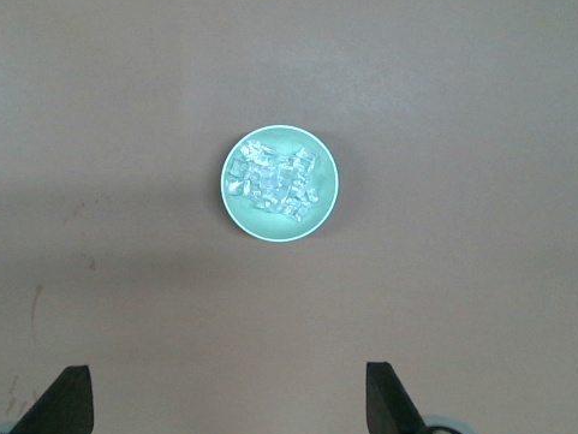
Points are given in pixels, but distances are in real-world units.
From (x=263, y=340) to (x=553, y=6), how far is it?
55.3 centimetres

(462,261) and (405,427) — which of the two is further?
(462,261)

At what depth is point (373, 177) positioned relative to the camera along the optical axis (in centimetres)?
59.5

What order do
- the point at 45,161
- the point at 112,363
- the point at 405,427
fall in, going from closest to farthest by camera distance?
1. the point at 405,427
2. the point at 45,161
3. the point at 112,363

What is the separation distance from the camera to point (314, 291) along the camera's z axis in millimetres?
618

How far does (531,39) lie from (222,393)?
23.76 inches

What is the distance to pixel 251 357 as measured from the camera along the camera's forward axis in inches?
24.79

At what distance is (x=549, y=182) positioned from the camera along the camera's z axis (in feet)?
2.02

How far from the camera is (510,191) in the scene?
612mm

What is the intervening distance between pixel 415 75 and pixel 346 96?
3.46 inches

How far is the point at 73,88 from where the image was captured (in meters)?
0.55

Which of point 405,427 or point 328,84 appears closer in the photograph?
point 405,427

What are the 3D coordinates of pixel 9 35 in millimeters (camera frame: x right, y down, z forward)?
(-336, -218, 528)

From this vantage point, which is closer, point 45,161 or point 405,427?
point 405,427

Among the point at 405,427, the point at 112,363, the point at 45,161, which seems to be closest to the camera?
the point at 405,427

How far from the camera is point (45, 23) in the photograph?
1.734 ft

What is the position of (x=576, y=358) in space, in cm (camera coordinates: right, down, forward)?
(39.4, 19.5, 66.6)

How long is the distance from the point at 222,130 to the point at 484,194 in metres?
0.34

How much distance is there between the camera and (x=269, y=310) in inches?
24.35

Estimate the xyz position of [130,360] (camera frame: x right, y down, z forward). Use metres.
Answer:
(-0.214, 0.192, 0.617)

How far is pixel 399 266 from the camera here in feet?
2.04

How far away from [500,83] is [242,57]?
321mm

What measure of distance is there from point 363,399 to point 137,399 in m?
0.31
